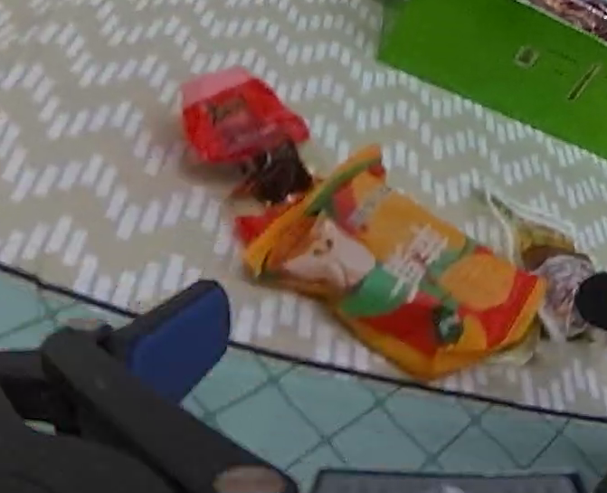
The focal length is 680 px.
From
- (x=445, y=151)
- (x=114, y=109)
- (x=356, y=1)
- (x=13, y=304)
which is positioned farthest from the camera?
(x=356, y=1)

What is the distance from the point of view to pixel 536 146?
360 millimetres

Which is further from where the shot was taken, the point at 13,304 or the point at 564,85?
the point at 564,85

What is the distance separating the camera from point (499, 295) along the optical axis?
245 mm

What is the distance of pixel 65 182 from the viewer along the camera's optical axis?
0.231 meters

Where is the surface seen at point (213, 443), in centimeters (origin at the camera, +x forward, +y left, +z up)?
(7.5, 1.1, -2.3)

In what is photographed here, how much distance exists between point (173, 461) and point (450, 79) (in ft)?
1.056

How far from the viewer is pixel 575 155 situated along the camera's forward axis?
1.216ft

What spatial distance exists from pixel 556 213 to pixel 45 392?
28.5 centimetres

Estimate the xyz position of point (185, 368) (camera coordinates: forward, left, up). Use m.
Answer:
(0.127, 0.023, -0.024)

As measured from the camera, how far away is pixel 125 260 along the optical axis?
221 millimetres

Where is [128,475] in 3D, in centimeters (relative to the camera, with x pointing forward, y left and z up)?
(6.7, 1.9, -2.4)

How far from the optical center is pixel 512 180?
1.082ft

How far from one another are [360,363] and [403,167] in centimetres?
11.1

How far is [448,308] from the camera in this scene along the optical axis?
0.725ft

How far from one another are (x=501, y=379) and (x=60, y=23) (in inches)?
9.32

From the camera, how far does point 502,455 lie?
22.0 centimetres

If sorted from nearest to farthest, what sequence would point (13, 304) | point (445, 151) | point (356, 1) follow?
point (13, 304) → point (445, 151) → point (356, 1)

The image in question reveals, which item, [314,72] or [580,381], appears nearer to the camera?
[580,381]

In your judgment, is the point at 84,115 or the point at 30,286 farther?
the point at 84,115

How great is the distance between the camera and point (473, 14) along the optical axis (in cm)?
32.5

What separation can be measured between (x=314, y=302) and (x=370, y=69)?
161 mm

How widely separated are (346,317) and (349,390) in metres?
0.025
